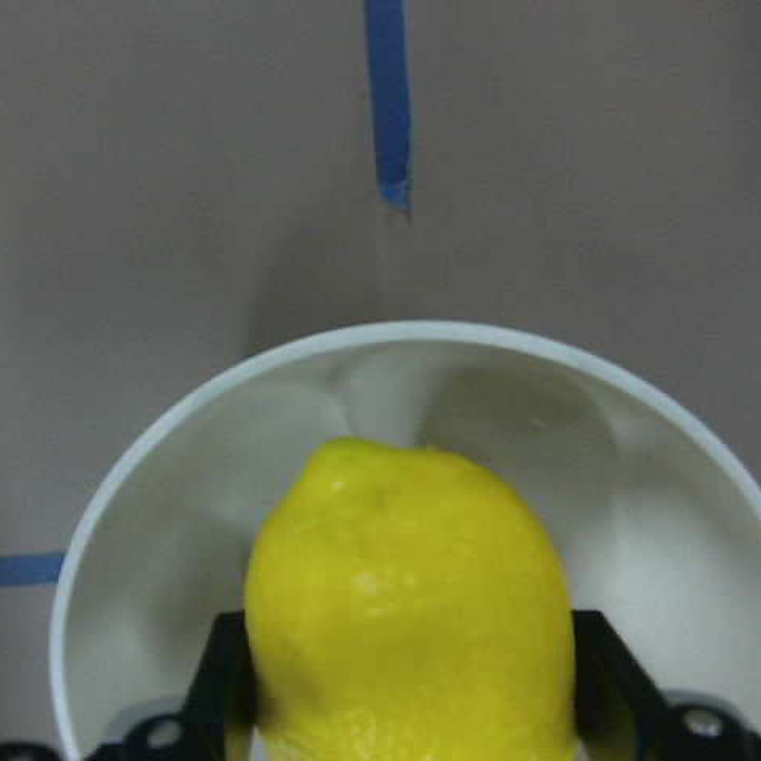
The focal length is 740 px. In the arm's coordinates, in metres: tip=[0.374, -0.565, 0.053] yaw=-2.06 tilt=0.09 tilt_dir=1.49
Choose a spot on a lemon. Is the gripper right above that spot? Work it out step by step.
Lemon: pixel (408, 619)
Where the gripper would land: (407, 645)
Gap right in the image ≈ 0.001 m
Gap up in the image ≈ 0.017 m
Image right, in the arm's axes = (cos(yaw), sin(yaw)) = (cos(-2.06), sin(-2.06)) = (-0.470, -0.883)
Image up, in the arm's axes = (-sin(yaw), cos(yaw)) = (0.883, -0.470)
Move = gap right × image right + gap up × image up = 0.001 × (-0.470, -0.883) + 0.017 × (0.883, -0.470) = (0.015, -0.009) m
Goal = tip + move = (0.374, -0.565) + (0.015, -0.009) = (0.389, -0.574) m
Distance to move = √(0.015² + (-0.009)²) = 0.017 m
Lined up (within 0.02 m)? 0.017 < 0.02, so yes
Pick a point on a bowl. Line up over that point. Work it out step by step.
Bowl: pixel (669, 538)
Where the gripper would land: (407, 645)
Gap right in the image ≈ 0.061 m
Gap up in the image ≈ 0.018 m
Image right, in the arm's axes = (cos(yaw), sin(yaw)) = (cos(-2.06), sin(-2.06)) = (-0.470, -0.883)
Image up, in the arm's axes = (-sin(yaw), cos(yaw)) = (0.883, -0.470)
Move = gap right × image right + gap up × image up = 0.061 × (-0.470, -0.883) + 0.018 × (0.883, -0.470) = (-0.013, -0.062) m
Goal = tip + move = (0.374, -0.565) + (-0.013, -0.062) = (0.361, -0.627) m
Distance to move = √((-0.013)² + (-0.062)²) = 0.063 m
Lined up before moving (within 0.02 m)? 0.063 ≥ 0.02, so no
